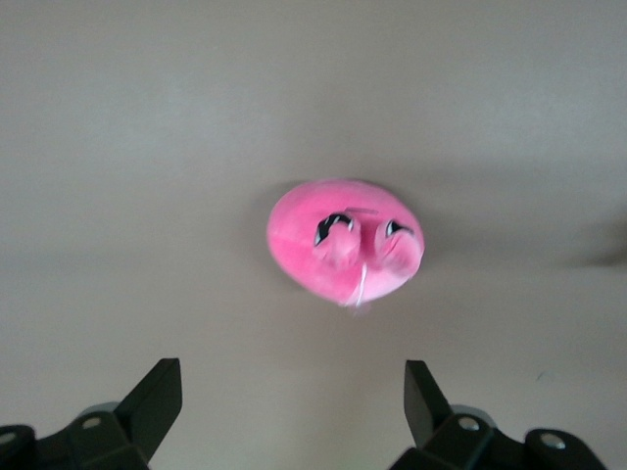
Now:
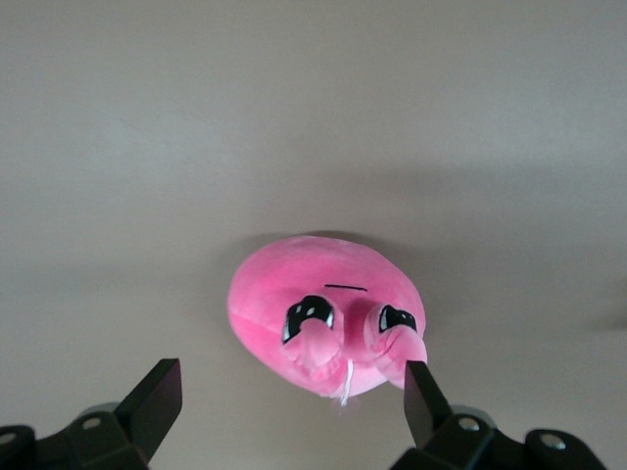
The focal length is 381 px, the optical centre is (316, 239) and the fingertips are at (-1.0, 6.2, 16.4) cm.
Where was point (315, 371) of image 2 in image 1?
[339, 261]
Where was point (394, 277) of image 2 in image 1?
[400, 207]
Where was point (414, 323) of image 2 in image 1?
[413, 233]
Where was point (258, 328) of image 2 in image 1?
[292, 245]
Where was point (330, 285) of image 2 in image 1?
[350, 208]
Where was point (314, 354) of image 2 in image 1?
[339, 245]
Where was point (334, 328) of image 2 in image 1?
[353, 232]
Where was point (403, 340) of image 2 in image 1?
[402, 241]
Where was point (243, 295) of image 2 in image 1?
[281, 220]
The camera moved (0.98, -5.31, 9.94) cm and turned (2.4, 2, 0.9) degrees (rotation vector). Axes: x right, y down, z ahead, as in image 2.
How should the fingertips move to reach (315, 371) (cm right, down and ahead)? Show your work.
Match in image 1: (339, 261)
Lens distortion: small
Without the rotation = (339, 261) rotated by (-2.4, -2, -0.9) degrees = (326, 277)
Disparity in y = 277 − 371 = -94 px
Pixels from centre = 277 − 239 = 38 px
Depth = (focal length × move down − pixels from centre × move ahead) ÷ disparity = (381 × (-5.31) − 38 × 9.94) ÷ (-94) = (-2023.11 − 377.72) ÷ (-94) = -2400.83 ÷ (-94) = 25.5 cm
Right of the camera = (x − centre x) × depth ÷ focal length = (315 − 316) × 25.5 ÷ 381 = -0.1 cm
Down from the camera = (y − centre y) × depth ÷ focal length = (371 − 239) × 25.5 ÷ 381 = 8.8 cm
From the fingertips = (right, down, depth) − fingertips = (-0.1, 8.8, 25.5) − (-1.0, 6.2, 16.4) = (0.9, 2.6, 9.1) cm
If I closed now, would that point be between the fingertips? no
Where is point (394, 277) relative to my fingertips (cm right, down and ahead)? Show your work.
Match in image 1: (400, 207)
Lens distortion: small
Without the rotation = (400, 207) rotated by (-2.4, -2, -0.9) degrees = (386, 222)
Disparity in y = 222 − 277 = -55 px
Pixels from centre = 222 − 239 = -17 px
Depth = (focal length × move down − pixels from centre × move ahead) ÷ disparity = (381 × (-5.31) − (-17) × 9.94) ÷ (-55) = (-2023.11 − (-168.98)) ÷ (-55) = -1854.13 ÷ (-55) = 33.7 cm
Right of the camera = (x − centre x) × depth ÷ focal length = (394 − 316) × 33.7 ÷ 381 = 6.9 cm
Down from the camera = (y − centre y) × depth ÷ focal length = (277 − 239) × 33.7 ÷ 381 = 3.4 cm
From the fingertips = (right, down, depth) − fingertips = (6.9, 3.4, 33.7) − (-1.0, 6.2, 16.4) = (7.9, -2.8, 17.3) cm
If I closed now, would that point be between the fingertips? no
